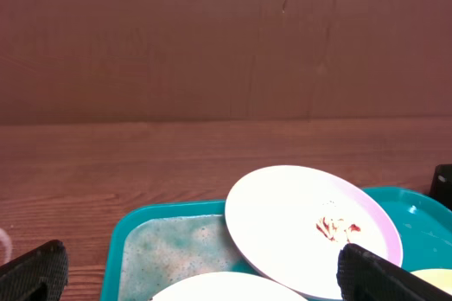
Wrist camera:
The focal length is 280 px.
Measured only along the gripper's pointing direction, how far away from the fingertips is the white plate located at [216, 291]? about 0.074 m
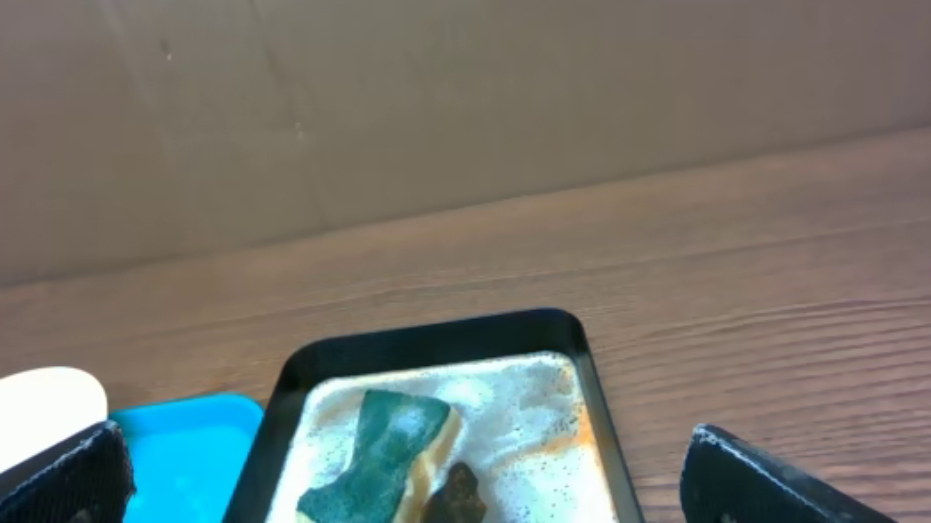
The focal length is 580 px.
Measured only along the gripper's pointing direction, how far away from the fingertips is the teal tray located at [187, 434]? about 0.226 m
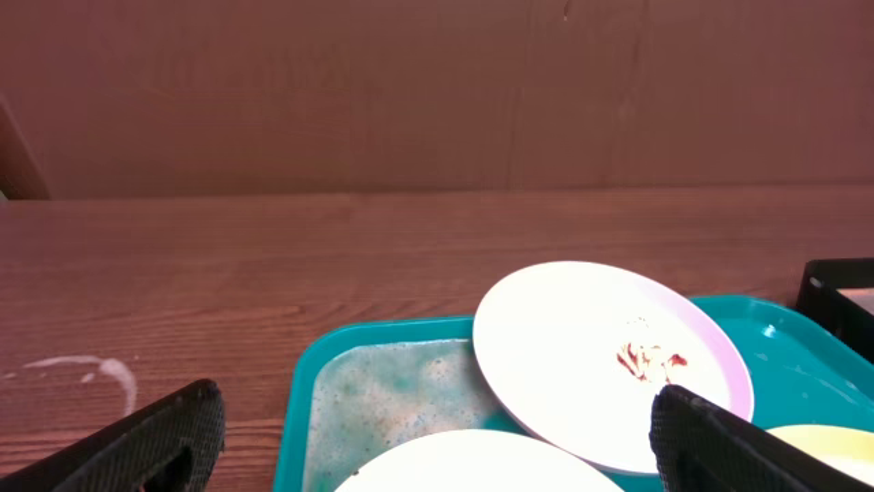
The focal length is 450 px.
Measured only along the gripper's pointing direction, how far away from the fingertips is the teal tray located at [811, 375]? about 0.184 m
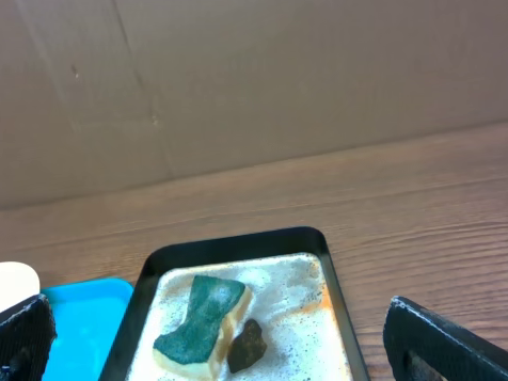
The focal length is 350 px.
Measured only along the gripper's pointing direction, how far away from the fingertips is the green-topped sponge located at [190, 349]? about 0.118 m
